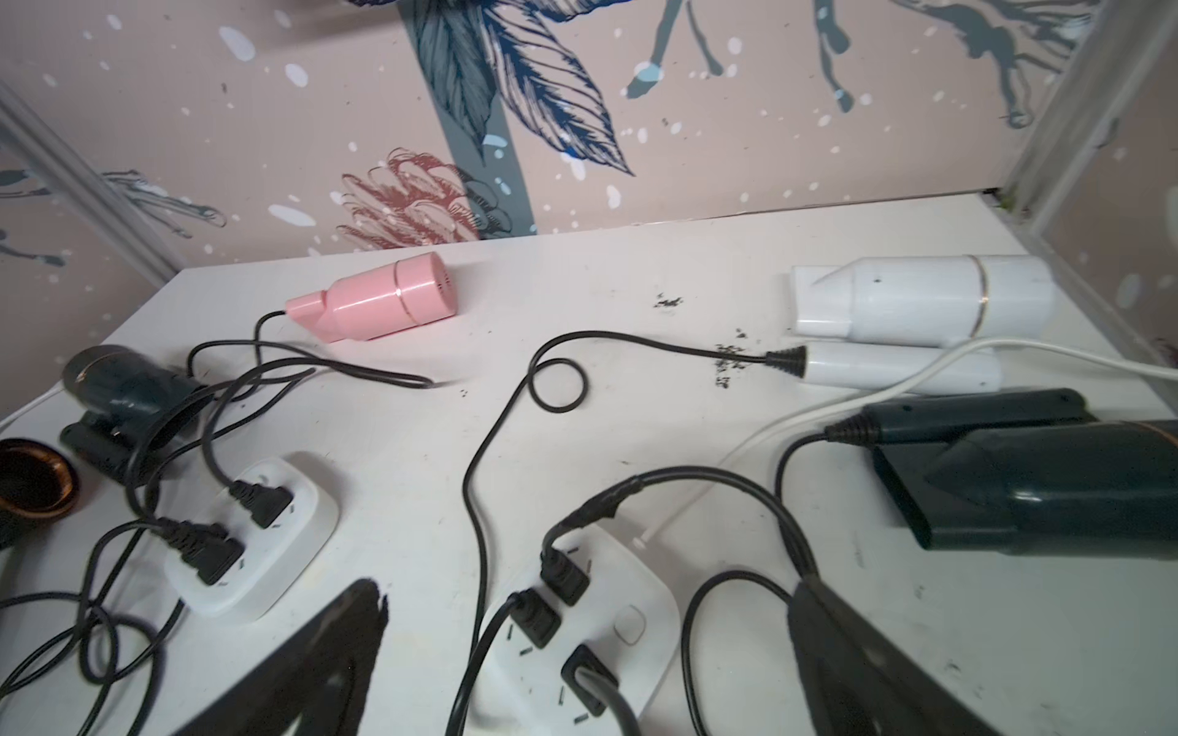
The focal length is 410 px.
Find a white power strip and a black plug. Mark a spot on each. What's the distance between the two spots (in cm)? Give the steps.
White power strip: pixel (280, 548), depth ~ 29.5 cm
Black plug: pixel (264, 499), depth ~ 30.1 cm
Offset in the image plane ~ 3.5 cm
Depth offset = 30.1 - 29.5 = 0.6 cm
Distance = sqrt(offset in the image plane**2 + depth offset**2) = sqrt(3.5**2 + 0.6**2) = 3.6 cm
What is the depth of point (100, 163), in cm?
58.2
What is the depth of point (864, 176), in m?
0.48
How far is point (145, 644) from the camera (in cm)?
29.7
